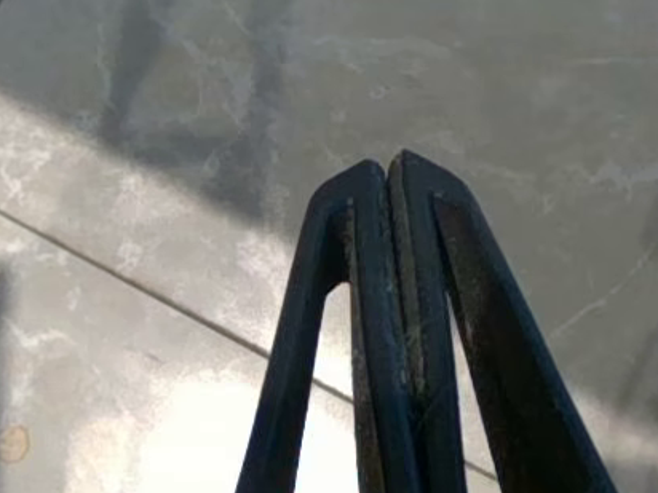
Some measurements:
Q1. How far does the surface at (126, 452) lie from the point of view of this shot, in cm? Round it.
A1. 66 cm

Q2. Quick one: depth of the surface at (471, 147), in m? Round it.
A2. 0.69 m

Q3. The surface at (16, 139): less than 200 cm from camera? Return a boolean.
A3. True

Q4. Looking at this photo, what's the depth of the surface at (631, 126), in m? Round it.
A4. 0.69 m

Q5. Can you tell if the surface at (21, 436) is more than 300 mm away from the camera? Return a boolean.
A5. True

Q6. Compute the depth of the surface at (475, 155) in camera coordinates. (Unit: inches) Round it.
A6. 27 in

